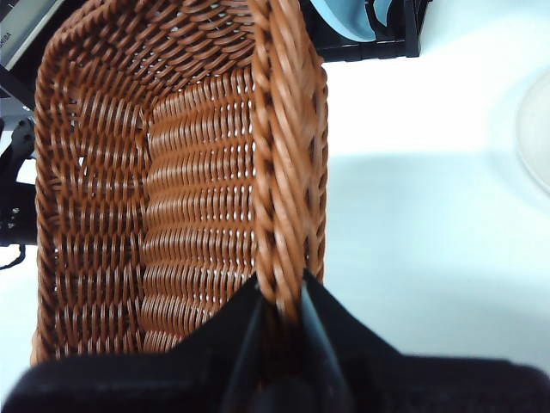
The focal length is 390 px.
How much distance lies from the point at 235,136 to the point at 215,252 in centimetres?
6.5

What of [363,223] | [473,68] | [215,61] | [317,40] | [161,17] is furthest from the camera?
[317,40]

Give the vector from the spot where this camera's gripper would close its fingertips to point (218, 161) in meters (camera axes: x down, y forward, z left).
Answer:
(-0.054, 0.094, 0.037)

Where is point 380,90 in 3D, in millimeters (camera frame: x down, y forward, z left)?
(-140, 476, -120)

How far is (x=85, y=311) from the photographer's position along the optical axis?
0.748 feet

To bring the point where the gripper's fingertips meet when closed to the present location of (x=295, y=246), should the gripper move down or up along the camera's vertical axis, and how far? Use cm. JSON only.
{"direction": "up", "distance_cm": 1.8}

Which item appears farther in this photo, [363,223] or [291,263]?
[363,223]

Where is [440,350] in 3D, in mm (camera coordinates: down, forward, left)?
(117, 313, -127)

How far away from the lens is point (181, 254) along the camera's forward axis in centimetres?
22.6

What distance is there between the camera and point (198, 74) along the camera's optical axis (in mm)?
230

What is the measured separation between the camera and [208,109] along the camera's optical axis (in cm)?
22.8

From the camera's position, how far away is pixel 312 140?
5.26 inches

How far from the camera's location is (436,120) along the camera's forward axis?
42.5cm

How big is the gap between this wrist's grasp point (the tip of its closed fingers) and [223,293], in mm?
87

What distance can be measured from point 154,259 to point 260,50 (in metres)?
0.165

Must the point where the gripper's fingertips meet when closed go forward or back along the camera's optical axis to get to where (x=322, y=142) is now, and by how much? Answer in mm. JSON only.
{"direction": "forward", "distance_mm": 25}

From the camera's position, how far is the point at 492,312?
1.030ft

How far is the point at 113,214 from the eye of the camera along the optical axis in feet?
0.804

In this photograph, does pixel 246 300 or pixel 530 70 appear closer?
pixel 246 300

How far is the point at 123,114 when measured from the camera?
250 mm

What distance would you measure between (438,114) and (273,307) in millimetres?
385

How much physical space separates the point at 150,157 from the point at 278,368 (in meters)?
0.187

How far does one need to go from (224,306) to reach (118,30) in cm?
17.4

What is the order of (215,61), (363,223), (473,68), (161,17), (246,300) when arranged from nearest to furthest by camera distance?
1. (246,300)
2. (161,17)
3. (215,61)
4. (363,223)
5. (473,68)

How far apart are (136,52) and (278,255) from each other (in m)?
0.168

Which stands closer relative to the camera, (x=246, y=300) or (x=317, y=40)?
(x=246, y=300)

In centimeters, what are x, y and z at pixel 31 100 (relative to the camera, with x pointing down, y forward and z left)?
(-15.1, 55.7, 35.9)
